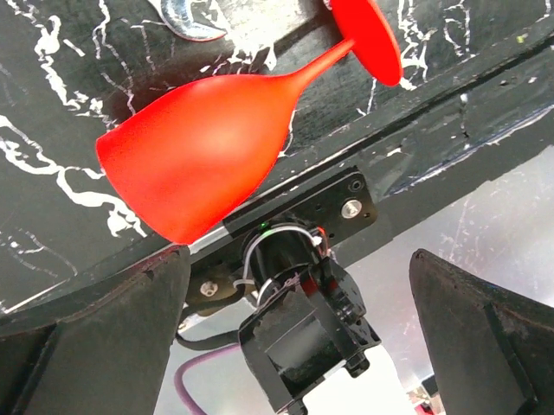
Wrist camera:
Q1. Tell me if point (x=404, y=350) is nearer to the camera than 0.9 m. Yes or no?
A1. Yes.

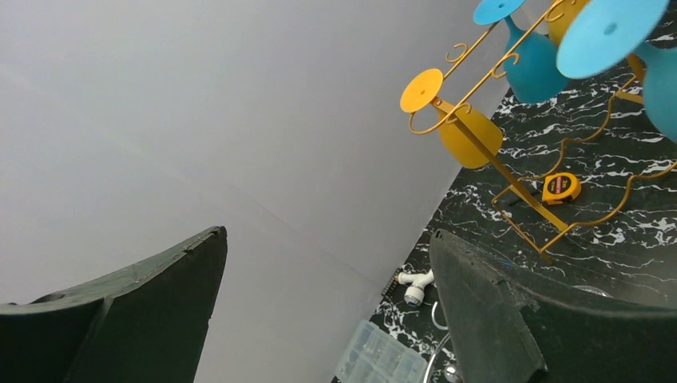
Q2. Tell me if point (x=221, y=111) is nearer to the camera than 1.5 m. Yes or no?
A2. Yes.

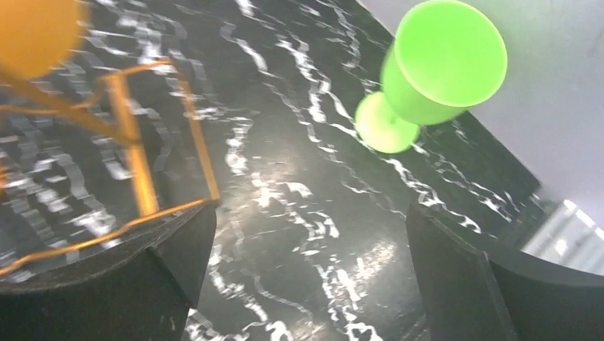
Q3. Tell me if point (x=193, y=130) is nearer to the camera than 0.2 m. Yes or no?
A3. No.

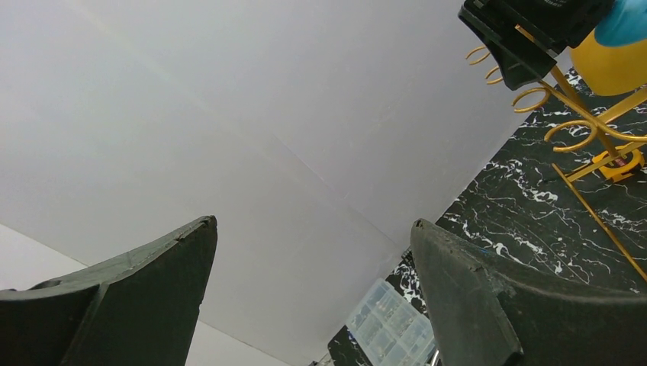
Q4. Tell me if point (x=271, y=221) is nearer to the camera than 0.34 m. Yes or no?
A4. No.

